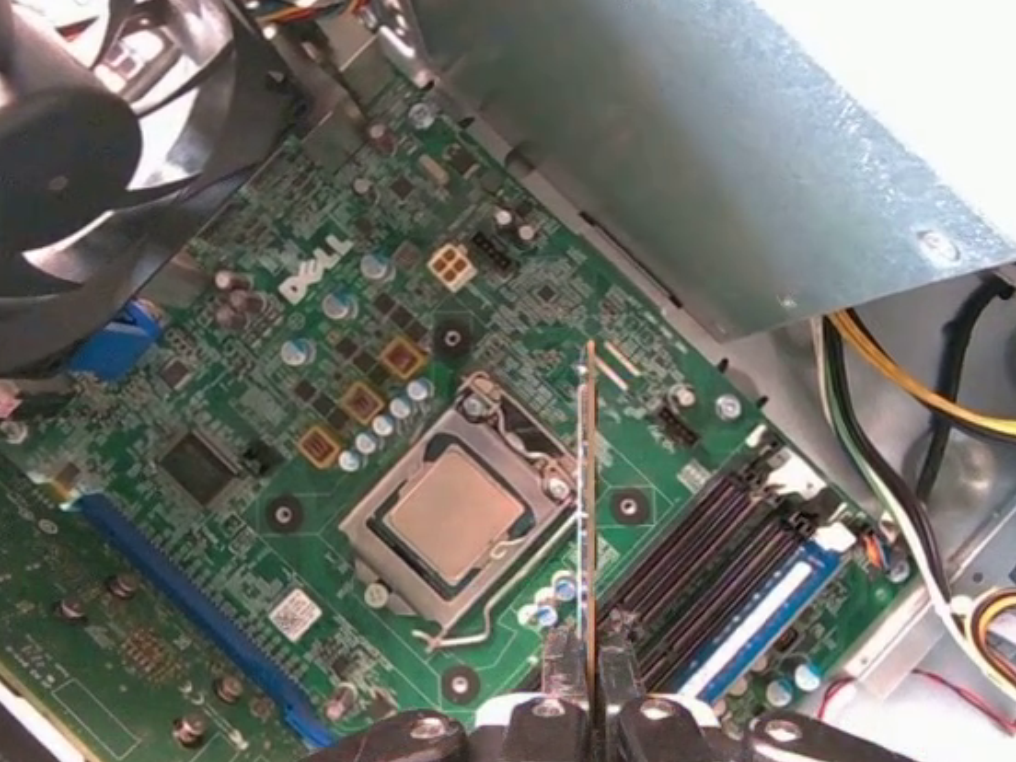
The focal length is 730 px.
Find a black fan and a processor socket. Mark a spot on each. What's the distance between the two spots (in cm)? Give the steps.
Black fan: pixel (26, 170), depth ≈ 12.1 cm
Processor socket: pixel (464, 503), depth ≈ 21.9 cm
Gap across the image ≈ 9.7 cm
Depth gap = 21.9 - 12.1 = 9.8 cm
Total distance = sqrt(gap across the image^2 + depth gap^2) = sqrt(9.7^2 + 9.8^2) = 13.8 cm
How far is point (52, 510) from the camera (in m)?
0.203
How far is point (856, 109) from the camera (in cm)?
8.9
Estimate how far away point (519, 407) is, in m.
0.222
